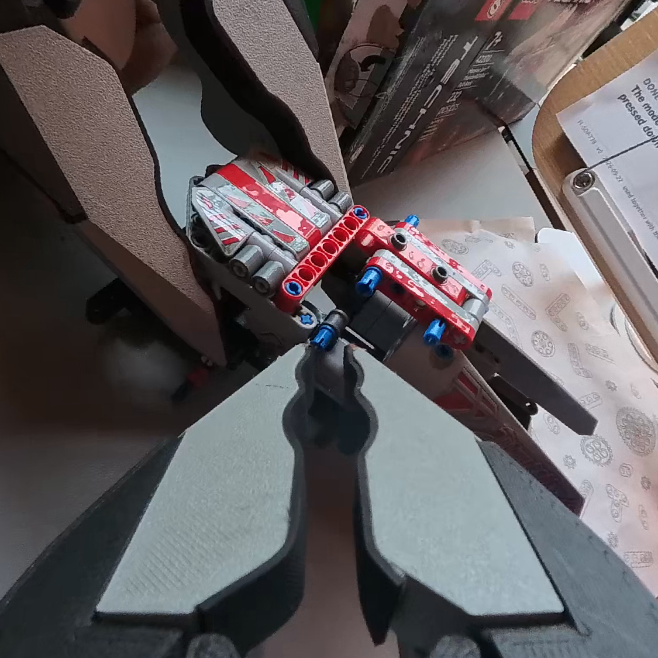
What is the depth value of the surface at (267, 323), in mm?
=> The depth is 155 mm.
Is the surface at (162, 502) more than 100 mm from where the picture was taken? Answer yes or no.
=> no
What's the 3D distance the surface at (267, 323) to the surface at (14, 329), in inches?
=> ~3.6 in
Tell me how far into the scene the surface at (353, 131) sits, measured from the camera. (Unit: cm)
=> 24.6 cm, roughly.
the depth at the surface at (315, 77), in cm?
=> Around 17.0 cm.
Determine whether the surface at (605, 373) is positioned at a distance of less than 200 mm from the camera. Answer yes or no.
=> no
